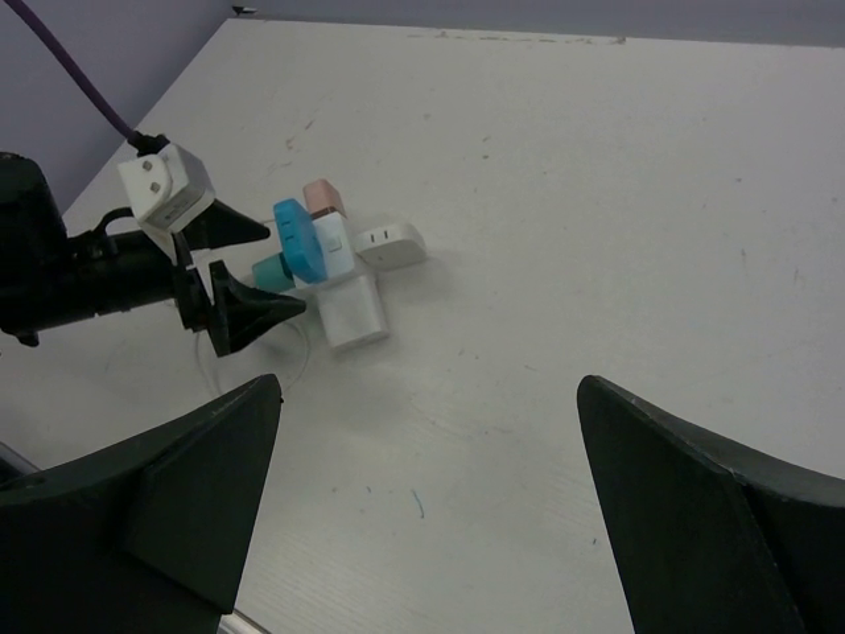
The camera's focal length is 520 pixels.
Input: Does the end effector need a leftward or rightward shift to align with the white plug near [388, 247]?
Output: left
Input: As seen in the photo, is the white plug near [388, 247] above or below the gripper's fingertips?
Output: above
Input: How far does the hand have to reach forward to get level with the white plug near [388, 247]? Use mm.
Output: 268
